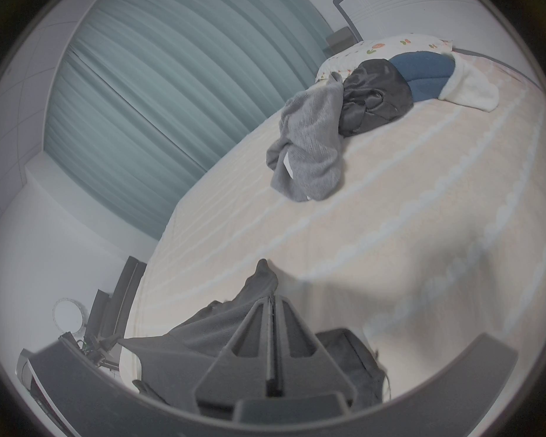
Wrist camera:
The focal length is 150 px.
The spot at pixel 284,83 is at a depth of 40 in.
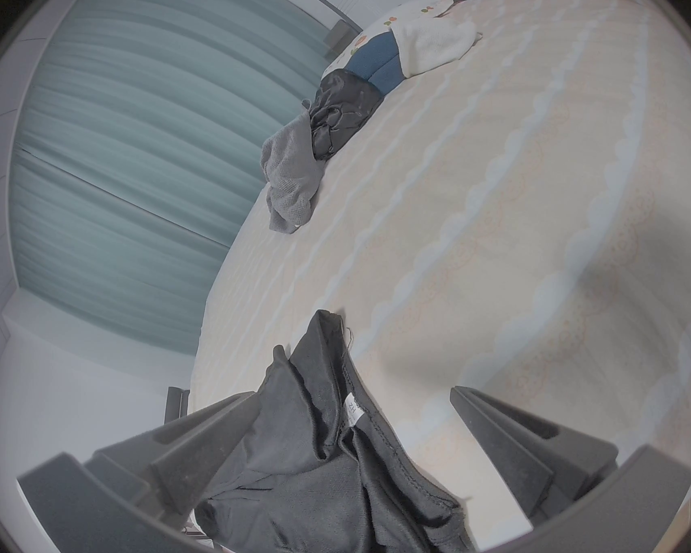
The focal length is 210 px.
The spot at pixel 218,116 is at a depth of 42 in.
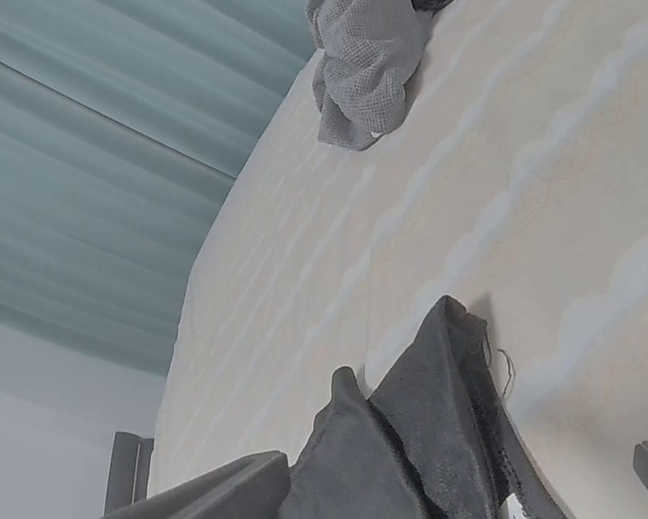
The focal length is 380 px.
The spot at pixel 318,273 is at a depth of 13 in.
